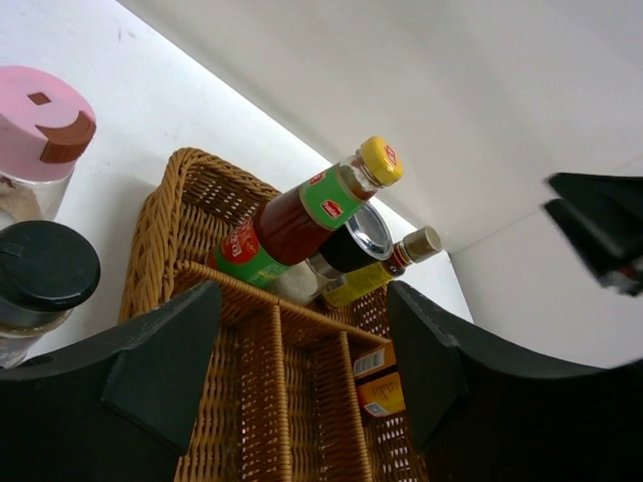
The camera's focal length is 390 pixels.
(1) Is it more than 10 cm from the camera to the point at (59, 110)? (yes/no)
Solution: yes
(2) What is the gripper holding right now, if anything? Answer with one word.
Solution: Nothing
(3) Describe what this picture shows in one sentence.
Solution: A dark gripper is open over a divided brown wicker basket holding bottles, a jar and small orange boxes on a white surface, with two more jars standing to the left.
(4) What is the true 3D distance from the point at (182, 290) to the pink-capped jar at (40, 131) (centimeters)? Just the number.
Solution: 13.6
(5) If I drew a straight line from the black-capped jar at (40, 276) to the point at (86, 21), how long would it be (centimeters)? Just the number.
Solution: 37.8
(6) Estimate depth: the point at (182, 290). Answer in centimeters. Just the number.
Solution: 28.1
